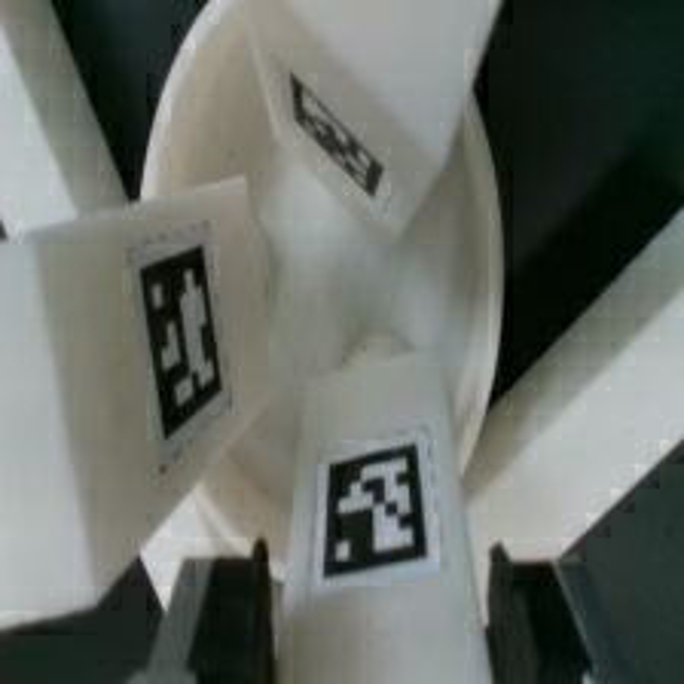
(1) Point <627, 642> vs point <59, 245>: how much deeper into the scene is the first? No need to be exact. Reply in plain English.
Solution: Point <627, 642> is 83 mm farther back.
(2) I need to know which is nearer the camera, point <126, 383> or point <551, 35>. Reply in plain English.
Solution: Point <126, 383> is the nearer one.
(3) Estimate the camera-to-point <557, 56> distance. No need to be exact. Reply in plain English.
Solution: Somewhere near 143 mm.
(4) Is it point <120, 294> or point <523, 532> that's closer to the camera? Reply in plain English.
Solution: It looks like point <120, 294> is nearer.
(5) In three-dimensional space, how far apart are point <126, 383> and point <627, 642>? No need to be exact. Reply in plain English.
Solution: approx 160 mm
